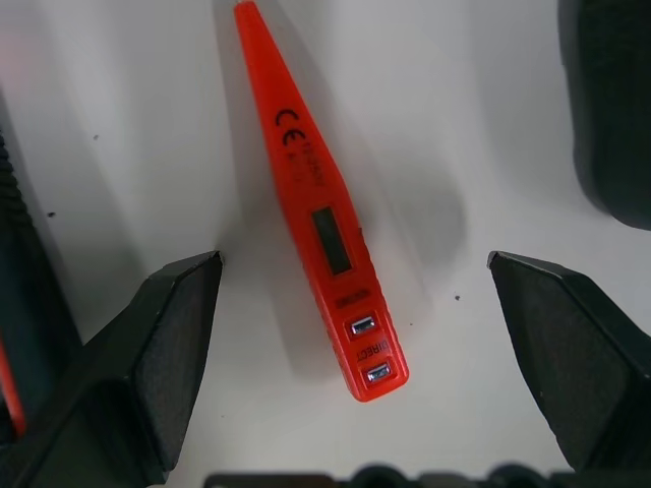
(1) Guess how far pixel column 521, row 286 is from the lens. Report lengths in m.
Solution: Roughly 0.089 m.
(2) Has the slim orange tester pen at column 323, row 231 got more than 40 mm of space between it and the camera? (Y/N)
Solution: Y
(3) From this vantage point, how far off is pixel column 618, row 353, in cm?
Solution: 6.1 cm, roughly.
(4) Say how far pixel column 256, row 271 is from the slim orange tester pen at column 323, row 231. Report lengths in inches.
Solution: About 0.8 in apart.
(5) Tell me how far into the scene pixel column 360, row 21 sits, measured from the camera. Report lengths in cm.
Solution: About 10.6 cm.
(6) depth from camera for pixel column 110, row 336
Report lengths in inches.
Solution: It's about 2.5 in away.
